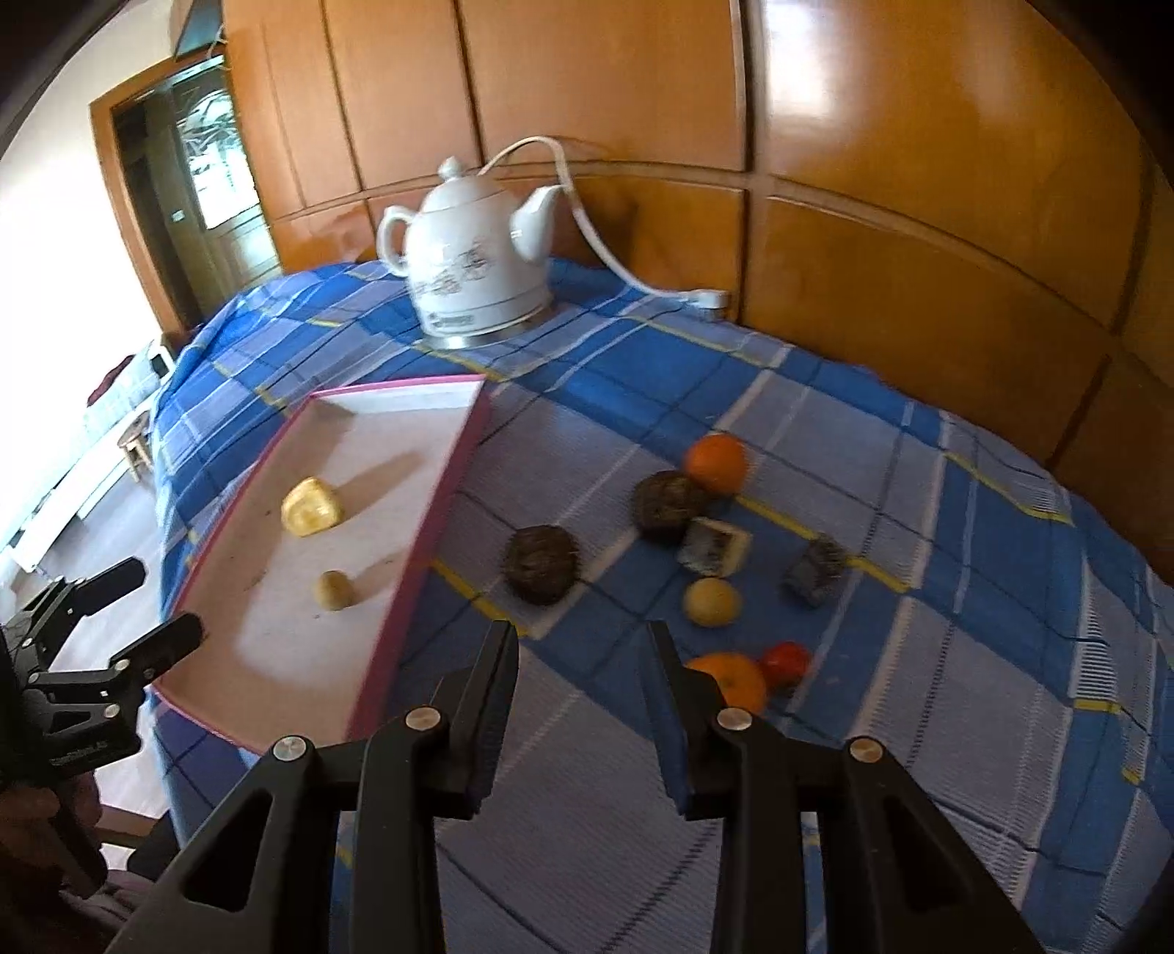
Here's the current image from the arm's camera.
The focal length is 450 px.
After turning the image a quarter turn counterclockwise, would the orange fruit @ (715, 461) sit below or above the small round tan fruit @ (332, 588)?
above
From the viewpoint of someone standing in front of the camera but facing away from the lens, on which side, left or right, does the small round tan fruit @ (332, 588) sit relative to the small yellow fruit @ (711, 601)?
left
